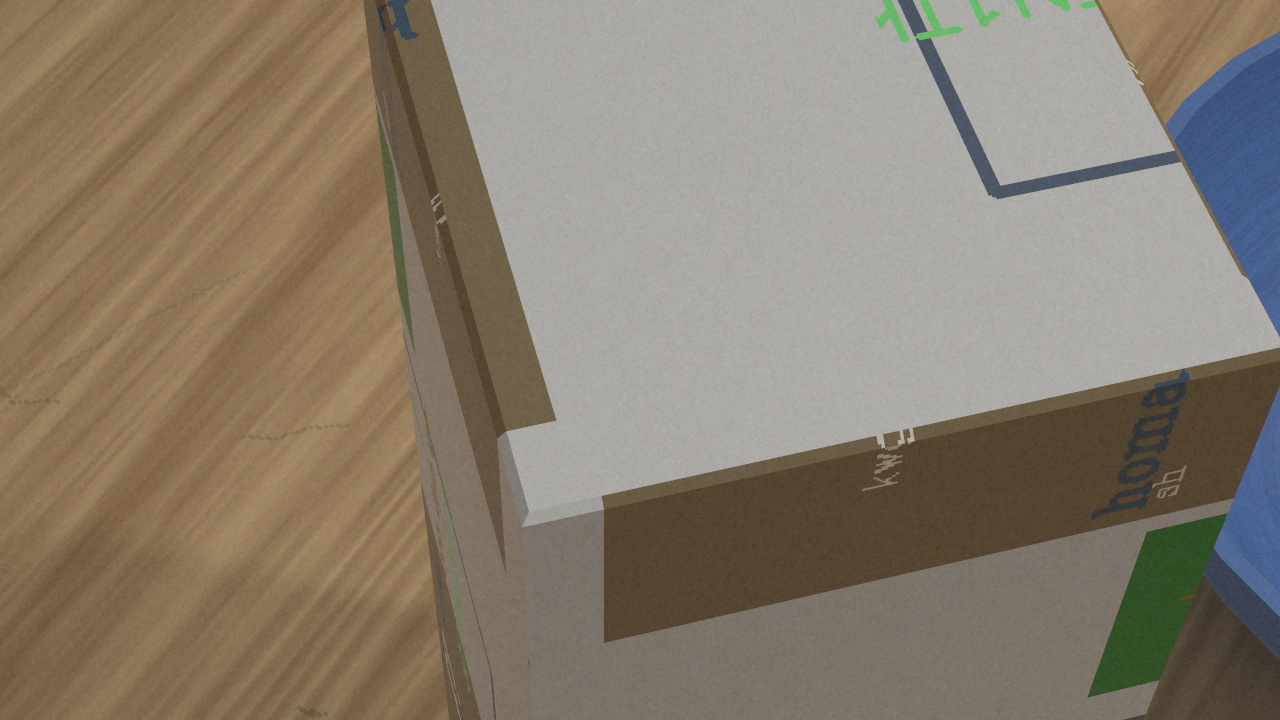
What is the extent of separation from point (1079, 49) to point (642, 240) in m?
0.047

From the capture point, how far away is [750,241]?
7.80 inches

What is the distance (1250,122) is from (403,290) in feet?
0.707

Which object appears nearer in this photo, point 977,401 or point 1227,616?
point 977,401

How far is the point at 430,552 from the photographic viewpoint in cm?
31.2

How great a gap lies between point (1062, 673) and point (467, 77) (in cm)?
8.4

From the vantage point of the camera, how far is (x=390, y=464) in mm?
417

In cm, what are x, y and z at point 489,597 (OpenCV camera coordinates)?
(-1.5, 2.4, 22.8)

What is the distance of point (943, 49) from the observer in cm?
21.2

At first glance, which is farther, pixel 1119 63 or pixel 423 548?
pixel 423 548

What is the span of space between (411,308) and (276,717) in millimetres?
155

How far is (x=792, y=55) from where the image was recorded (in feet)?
0.693

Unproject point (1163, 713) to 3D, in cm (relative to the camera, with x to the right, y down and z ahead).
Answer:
(8.9, 6.0, 38.9)

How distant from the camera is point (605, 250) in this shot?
0.197m

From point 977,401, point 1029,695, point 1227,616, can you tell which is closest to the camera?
point 977,401

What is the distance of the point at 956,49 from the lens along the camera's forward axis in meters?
0.212

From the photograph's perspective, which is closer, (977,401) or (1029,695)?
(977,401)

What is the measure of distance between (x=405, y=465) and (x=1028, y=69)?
0.741 feet

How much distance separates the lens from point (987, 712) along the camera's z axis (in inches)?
9.18

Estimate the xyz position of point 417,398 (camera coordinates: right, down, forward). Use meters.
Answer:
(-0.027, 0.005, 0.273)

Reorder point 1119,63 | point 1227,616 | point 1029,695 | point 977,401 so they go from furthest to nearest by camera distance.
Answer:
point 1227,616 → point 1029,695 → point 1119,63 → point 977,401

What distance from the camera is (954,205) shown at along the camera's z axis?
20.1 centimetres
